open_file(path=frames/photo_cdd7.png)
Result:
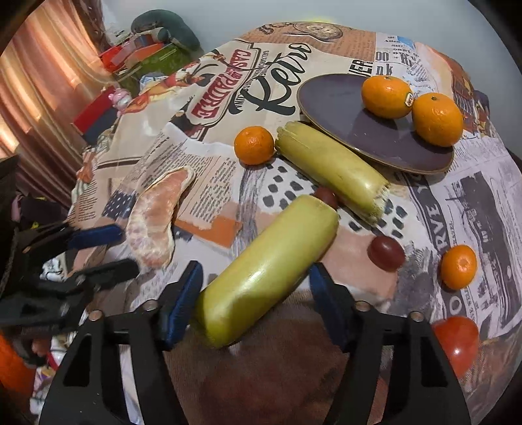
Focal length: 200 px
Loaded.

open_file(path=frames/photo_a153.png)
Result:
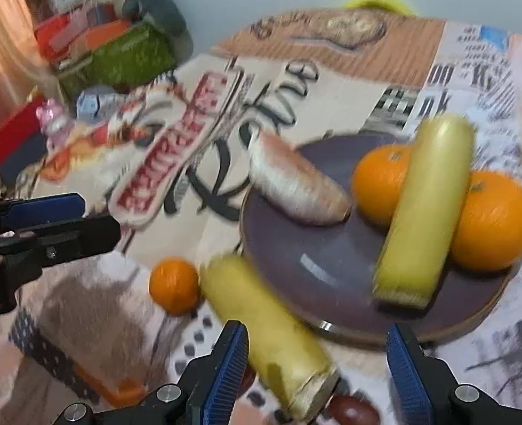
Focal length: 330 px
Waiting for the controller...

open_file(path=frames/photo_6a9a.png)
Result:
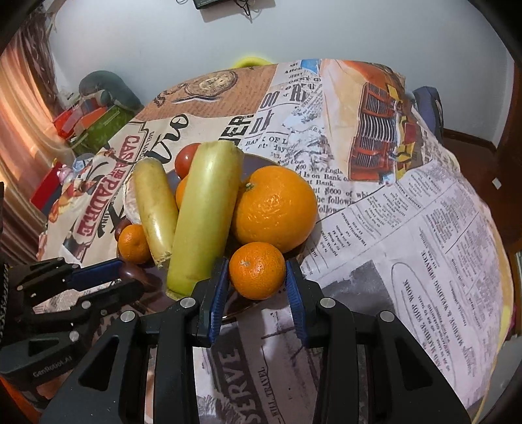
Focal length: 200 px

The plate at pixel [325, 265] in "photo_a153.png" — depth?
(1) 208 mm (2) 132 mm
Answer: 1
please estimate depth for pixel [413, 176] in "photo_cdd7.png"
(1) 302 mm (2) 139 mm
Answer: 2
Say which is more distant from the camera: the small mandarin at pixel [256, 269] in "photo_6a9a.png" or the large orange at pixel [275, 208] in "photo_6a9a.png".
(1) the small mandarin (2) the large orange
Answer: 2
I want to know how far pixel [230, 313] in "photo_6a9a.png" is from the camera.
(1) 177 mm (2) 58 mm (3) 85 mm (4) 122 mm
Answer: 4
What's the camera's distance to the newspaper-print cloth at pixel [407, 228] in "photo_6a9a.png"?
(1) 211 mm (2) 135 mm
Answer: 2
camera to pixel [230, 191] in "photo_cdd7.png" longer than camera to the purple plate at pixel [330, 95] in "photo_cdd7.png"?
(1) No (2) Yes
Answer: 1
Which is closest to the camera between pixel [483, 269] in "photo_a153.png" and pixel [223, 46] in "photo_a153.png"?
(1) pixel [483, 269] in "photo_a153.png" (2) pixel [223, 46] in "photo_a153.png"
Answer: 1
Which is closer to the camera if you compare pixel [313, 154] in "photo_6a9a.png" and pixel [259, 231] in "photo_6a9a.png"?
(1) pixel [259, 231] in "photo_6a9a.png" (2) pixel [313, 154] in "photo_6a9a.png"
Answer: 1
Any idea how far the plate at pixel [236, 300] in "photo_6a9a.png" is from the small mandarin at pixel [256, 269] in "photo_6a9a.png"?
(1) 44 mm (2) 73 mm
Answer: 1
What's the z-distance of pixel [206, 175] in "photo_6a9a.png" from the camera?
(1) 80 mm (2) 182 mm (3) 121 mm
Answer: 3
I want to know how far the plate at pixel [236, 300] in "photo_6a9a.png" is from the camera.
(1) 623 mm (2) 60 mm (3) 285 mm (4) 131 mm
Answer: 4
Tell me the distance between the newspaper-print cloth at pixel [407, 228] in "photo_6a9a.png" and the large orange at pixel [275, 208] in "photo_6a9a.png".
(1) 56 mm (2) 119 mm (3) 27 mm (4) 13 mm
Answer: 2
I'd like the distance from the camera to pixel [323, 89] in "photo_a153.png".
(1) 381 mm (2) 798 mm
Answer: 1
